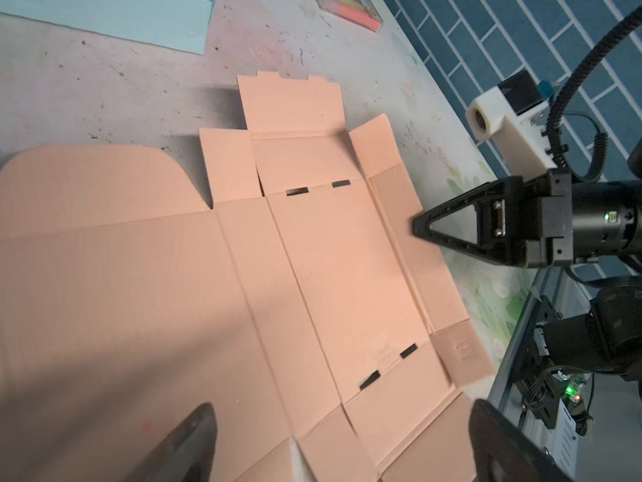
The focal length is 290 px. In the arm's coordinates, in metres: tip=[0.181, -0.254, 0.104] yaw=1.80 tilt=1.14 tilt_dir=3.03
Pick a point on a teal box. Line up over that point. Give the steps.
Teal box: at (145, 1)
Spot straight below the gripper: (236, 428)
Gap right in the image ≈ -0.120 m
Gap up in the image ≈ 0.239 m
Image right, in the arm's axes = (cos(yaw), sin(yaw)) = (cos(1.80), sin(1.80)) = (-0.227, 0.974)
Image up, in the arm's axes = (-sin(yaw), cos(yaw)) = (-0.974, -0.227)
Move = gap right · image right + gap up · image up = -0.120 · (-0.227, 0.974) + 0.239 · (-0.974, -0.227) = (-0.206, -0.171) m
Goal = tip + move = (0.181, -0.254) + (-0.206, -0.171) = (-0.025, -0.425) m
Length of the move = √((-0.206)² + (-0.171)²) = 0.268 m
Lined up to begin with (within 0.02 m)? 0.268 ≥ 0.02, so no
